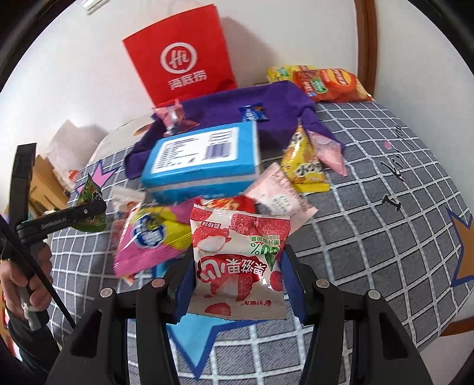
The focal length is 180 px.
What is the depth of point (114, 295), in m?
0.060
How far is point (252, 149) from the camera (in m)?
0.199
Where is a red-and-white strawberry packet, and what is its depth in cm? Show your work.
Pixel: (233, 233)
Edges: (193, 258), (279, 264)
Size in the image = √((279 − 193)² + (264 − 258)²) = 86 px
Actual size ≈ 5.0 cm
Depth = focal length × actual size ÷ size in the image = 180 × 5.0 ÷ 86 = 10.5 cm
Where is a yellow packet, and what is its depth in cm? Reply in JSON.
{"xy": [305, 165], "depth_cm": 20.5}
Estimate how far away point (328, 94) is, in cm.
32.3
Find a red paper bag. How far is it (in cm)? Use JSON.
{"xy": [180, 59], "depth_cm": 31.1}
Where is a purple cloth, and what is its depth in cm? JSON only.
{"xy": [225, 109], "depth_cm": 38.0}
